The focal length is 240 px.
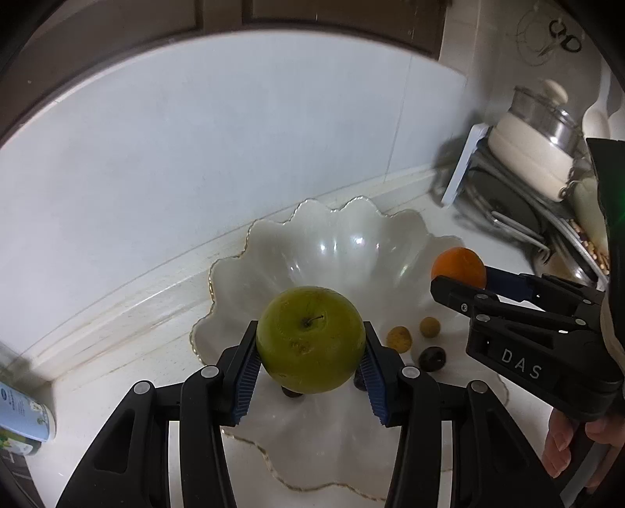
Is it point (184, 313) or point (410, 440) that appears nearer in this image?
point (410, 440)

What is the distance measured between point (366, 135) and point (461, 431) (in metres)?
0.283

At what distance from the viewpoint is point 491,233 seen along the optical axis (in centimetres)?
35.7

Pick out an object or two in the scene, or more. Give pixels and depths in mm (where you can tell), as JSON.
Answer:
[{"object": "white scalloped bowl", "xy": [332, 250], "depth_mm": 270}, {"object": "labelled bottle", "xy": [24, 418]}, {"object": "green apple", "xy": [311, 338], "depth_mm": 86}]

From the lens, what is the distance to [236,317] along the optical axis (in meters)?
0.202

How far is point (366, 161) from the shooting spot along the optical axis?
0.918 feet

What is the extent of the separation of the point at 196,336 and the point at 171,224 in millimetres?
101

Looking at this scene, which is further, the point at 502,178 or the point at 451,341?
the point at 502,178

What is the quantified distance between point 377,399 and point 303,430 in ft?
0.455

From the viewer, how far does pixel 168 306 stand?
0.747ft

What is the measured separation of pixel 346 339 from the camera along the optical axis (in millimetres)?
89

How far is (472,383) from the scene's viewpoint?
0.062 m

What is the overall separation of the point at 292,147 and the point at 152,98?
0.136 metres

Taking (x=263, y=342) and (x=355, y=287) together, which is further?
(x=355, y=287)

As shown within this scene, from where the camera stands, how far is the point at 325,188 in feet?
0.901

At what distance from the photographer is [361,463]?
15.8 centimetres

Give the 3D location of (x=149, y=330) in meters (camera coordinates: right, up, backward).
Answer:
(-0.184, -0.074, -0.224)

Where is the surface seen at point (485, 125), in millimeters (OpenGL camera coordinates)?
(300, 239, -277)
